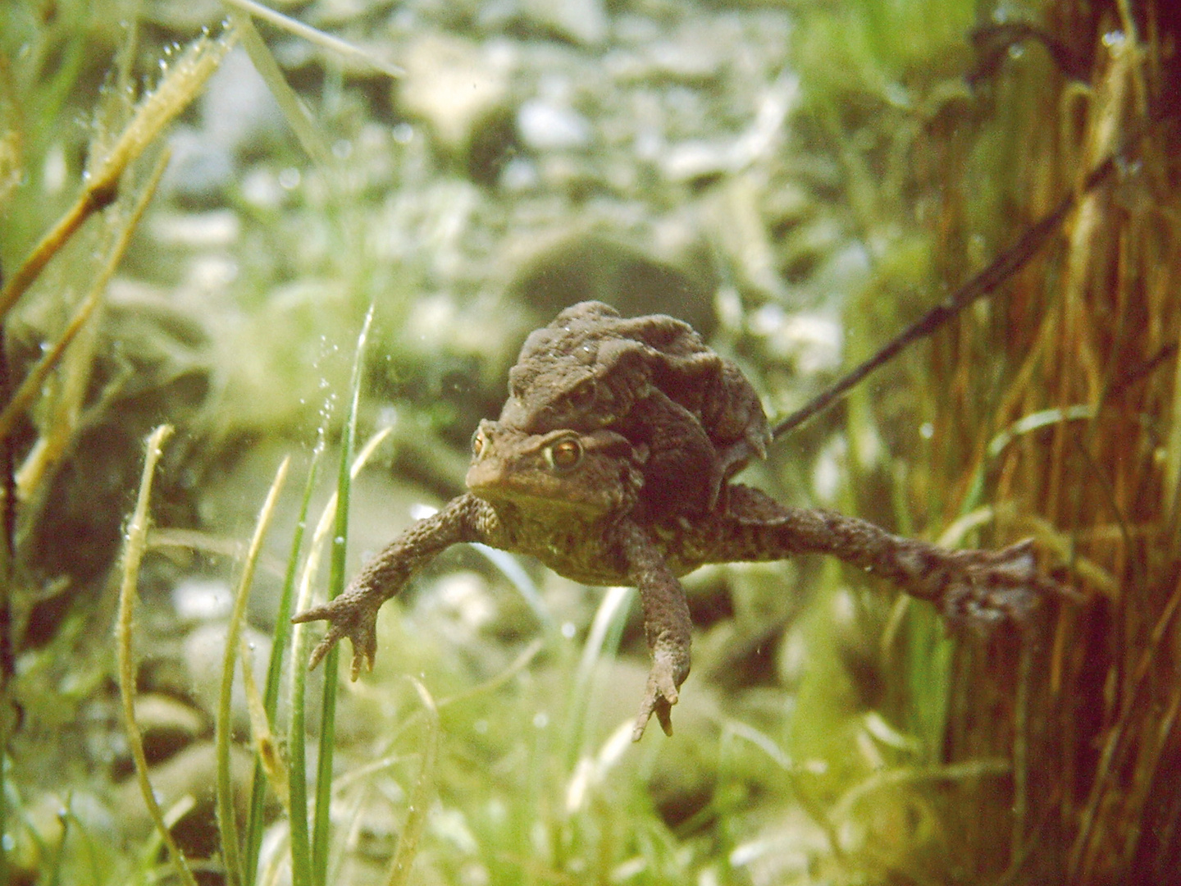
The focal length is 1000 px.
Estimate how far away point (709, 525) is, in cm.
20.0
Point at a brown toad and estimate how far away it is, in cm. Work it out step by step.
Position in the image: (654, 542)
Endpoints: (293, 619), (1049, 584)
Size in pixels = sqrt((1049 - 293)^2 + (619 - 584)^2) = 757 px
Real size ≈ 15.0 cm
Depth = focal length * real size / size in pixels = 1000 * 15.0 / 757 = 19.8 cm
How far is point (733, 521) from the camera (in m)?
0.203
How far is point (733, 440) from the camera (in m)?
0.201
